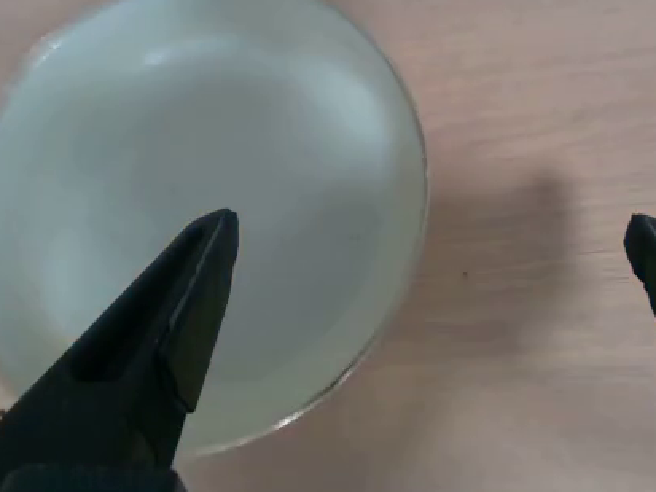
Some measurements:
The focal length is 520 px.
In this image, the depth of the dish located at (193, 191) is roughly 18.2cm.
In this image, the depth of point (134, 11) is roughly 18.5cm.
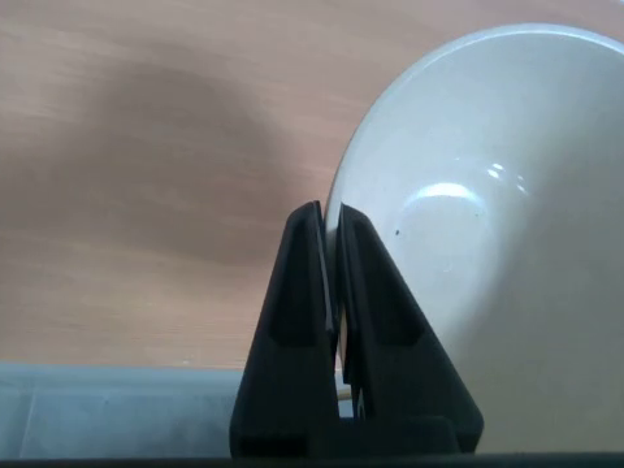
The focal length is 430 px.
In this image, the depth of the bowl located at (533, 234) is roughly 18.1cm.
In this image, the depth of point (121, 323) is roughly 19.0cm.
